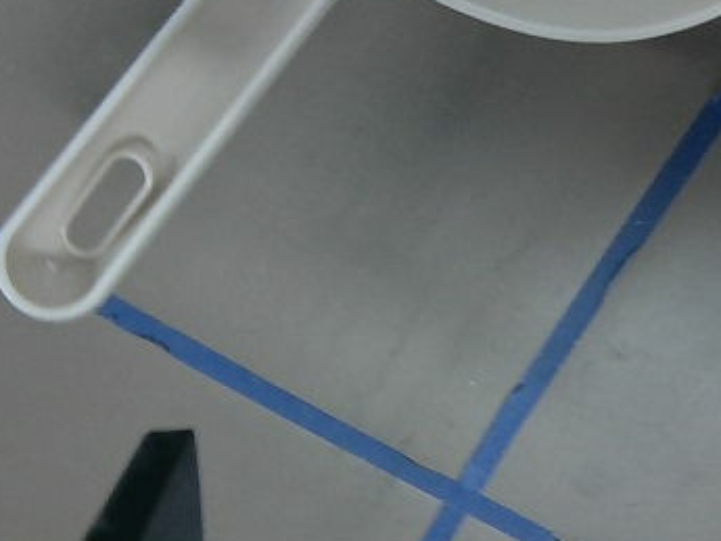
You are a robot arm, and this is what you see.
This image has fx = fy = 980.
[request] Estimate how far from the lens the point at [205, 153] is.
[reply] The depth is 27.5 cm.
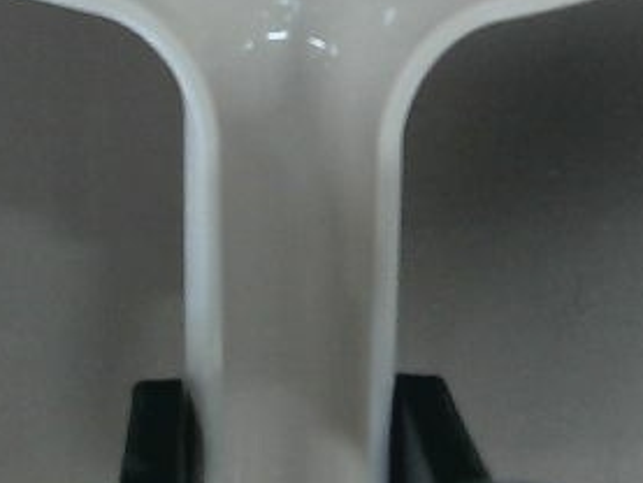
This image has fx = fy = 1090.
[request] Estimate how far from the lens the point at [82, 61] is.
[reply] The depth is 20.9 cm.
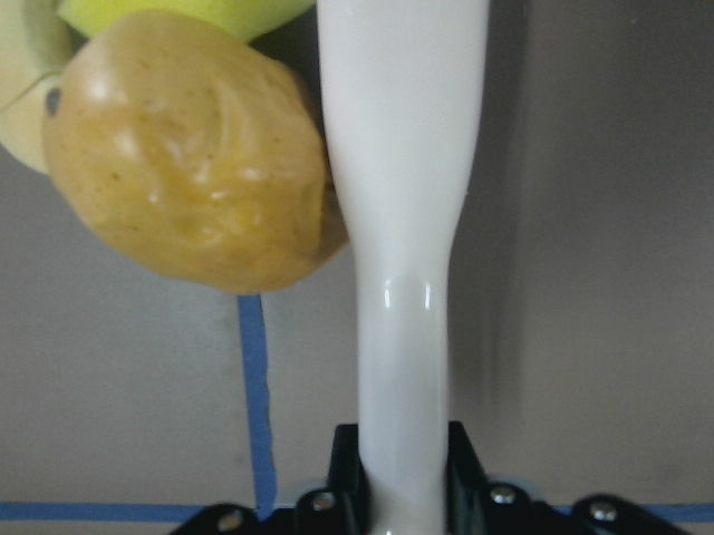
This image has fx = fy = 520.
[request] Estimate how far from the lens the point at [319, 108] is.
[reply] The depth is 13.3 cm.
